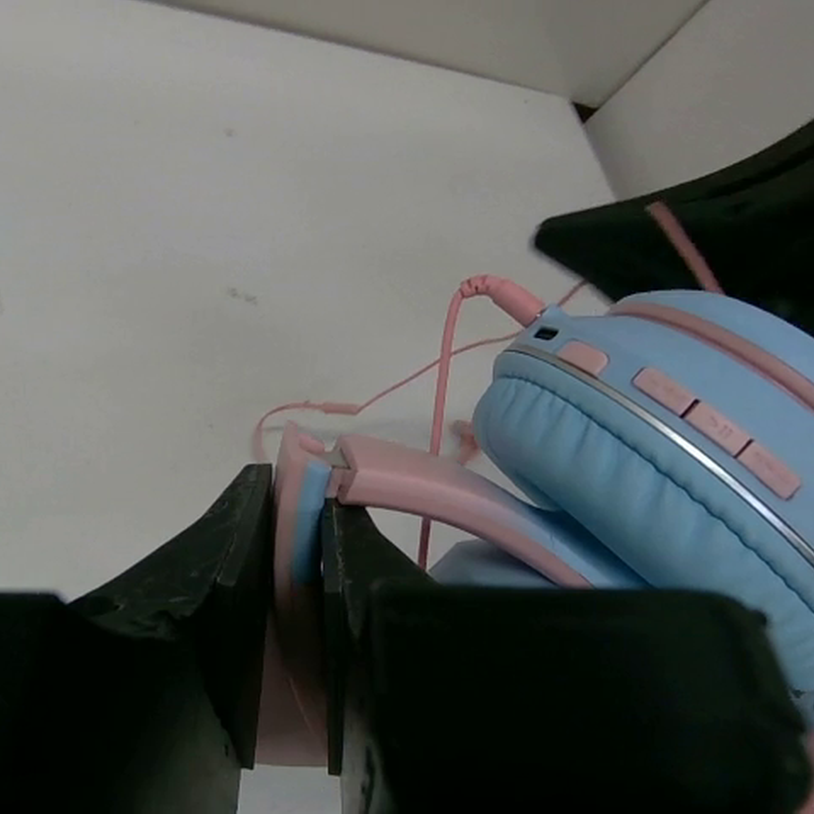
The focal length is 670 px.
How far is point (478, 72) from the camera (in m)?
0.81
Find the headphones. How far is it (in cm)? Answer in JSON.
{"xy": [682, 439], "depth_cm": 10.7}
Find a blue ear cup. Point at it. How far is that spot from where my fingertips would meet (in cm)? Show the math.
Where the fingertips would meet: pixel (297, 487), depth ≈ 14.9 cm
Blue ear cup: pixel (556, 427), depth ≈ 12.0 cm
Ahead = object depth − fingertip depth = 12.0 − 14.9 = -2.9 cm
Right of the fingertips ≈ 4.8 cm
Down from the fingertips ≈ -1.4 cm
Distance = √(ahead² + right² + down²) = √((-2.9)² + 4.8² + (-1.4)²) = 5.8 cm
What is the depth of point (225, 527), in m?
0.11
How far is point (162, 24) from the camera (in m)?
0.60
